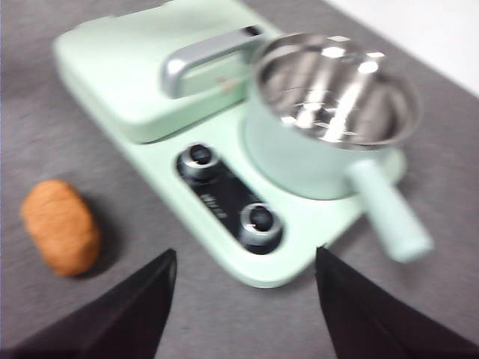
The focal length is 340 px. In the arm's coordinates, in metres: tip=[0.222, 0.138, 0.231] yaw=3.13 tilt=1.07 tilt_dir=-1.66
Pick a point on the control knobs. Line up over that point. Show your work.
Control knobs: at (260, 221)
Going straight down, the gripper lands: below the picture
Error right in the picture ≈ 0.032 m
Error up in the picture ≈ 0.102 m
Picture right, in the arm's axes = (cos(yaw), sin(yaw)) = (cos(3.13), sin(3.13)) = (-1.000, 0.012)
Picture up, in the arm's axes = (-sin(yaw), cos(yaw)) = (-0.012, -1.000)
Move = error right × picture right + error up × picture up = 0.032 × (-1.000, 0.012) + 0.102 × (-0.012, -1.000) = (-0.033, -0.102) m
New position = tip + move = (0.222, 0.138) + (-0.033, -0.102) = (0.189, 0.036) m
Distance to move = √((-0.033)² + (-0.102)²) = 0.107 m
Lined up before moving (within 0.02 m)? 0.107 ≥ 0.02, so no
